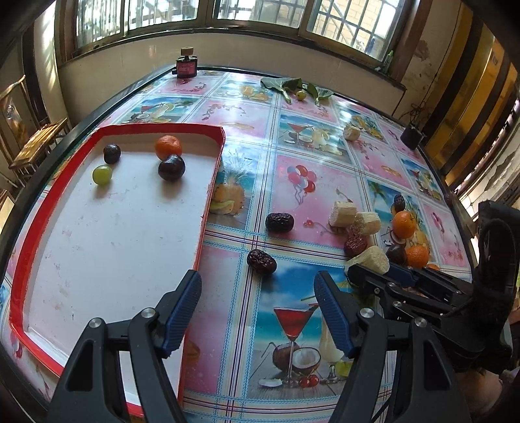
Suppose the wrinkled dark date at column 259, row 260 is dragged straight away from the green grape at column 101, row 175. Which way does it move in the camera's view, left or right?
Right.
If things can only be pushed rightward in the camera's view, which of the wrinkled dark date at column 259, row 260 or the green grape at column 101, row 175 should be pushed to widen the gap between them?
The wrinkled dark date.
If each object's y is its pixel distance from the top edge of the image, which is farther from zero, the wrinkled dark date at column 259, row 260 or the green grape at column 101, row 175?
The wrinkled dark date.
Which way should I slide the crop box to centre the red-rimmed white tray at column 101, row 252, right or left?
Left.
